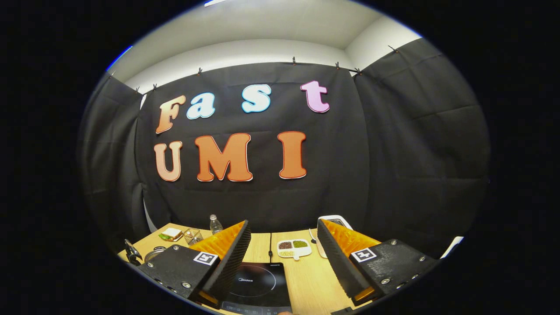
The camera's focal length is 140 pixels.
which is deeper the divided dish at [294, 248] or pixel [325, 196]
pixel [325, 196]
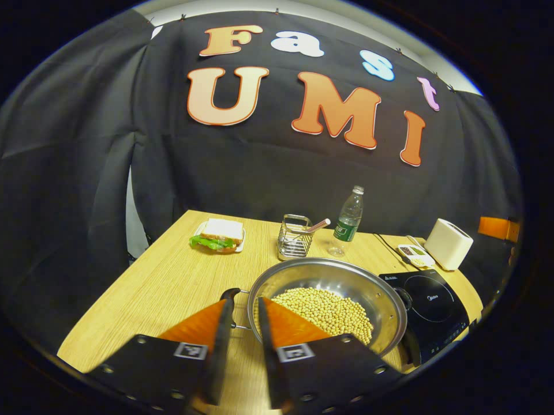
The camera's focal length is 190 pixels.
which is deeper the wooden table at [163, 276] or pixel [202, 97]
pixel [202, 97]
